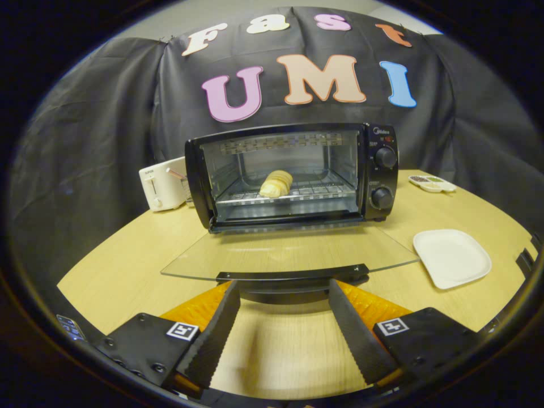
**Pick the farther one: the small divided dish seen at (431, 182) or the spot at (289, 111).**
The spot at (289, 111)

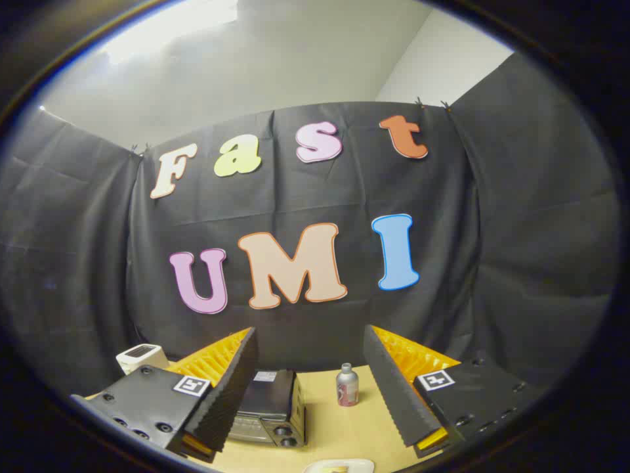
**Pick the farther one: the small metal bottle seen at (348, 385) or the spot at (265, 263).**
The spot at (265, 263)

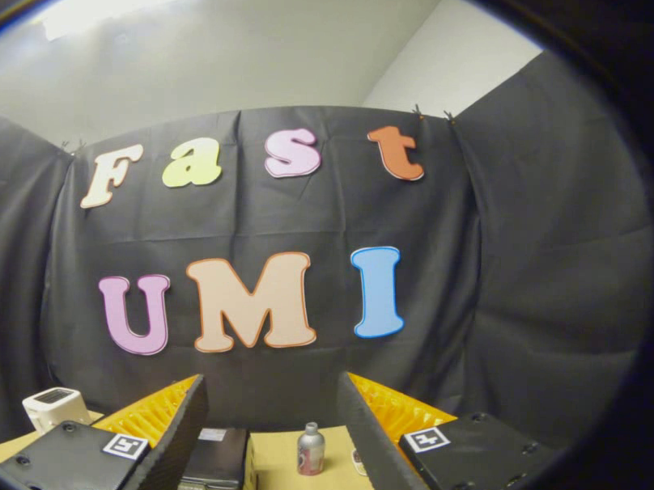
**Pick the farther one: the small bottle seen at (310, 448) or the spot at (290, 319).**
The spot at (290, 319)

